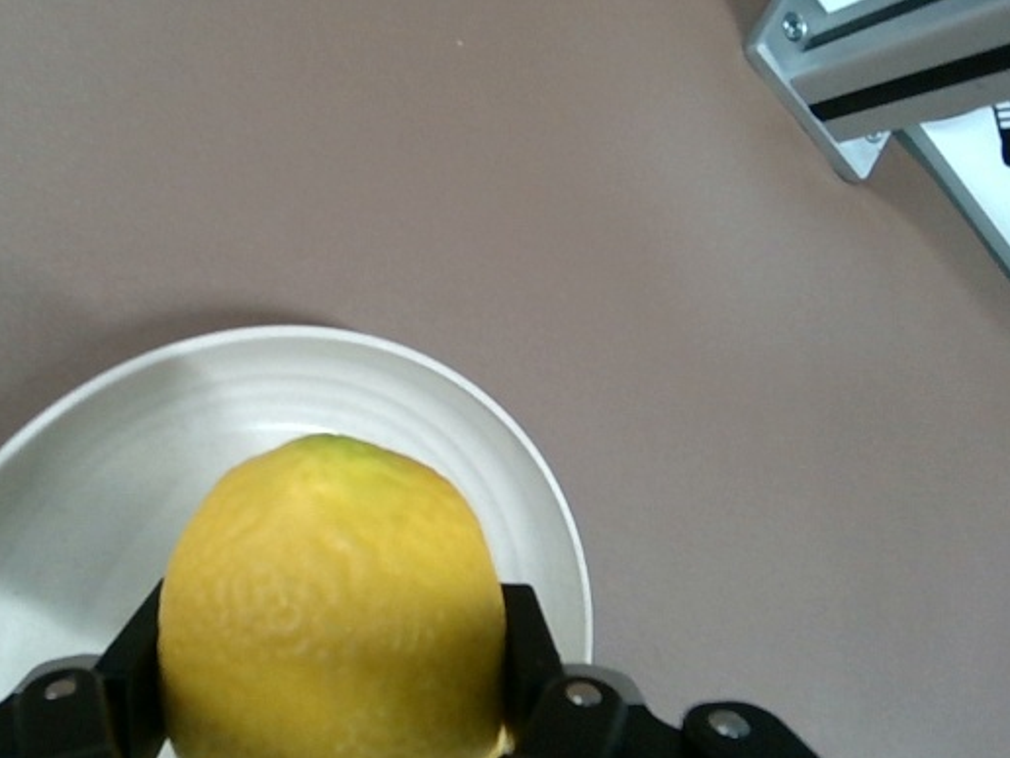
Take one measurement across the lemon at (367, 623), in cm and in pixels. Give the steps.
True size: about 5.7 cm
Edge pixels: (159, 623), (504, 623)
Size in the image = 504 - 159 = 345 px
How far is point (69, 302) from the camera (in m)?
0.204
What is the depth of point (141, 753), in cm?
12.7
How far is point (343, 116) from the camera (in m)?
0.233
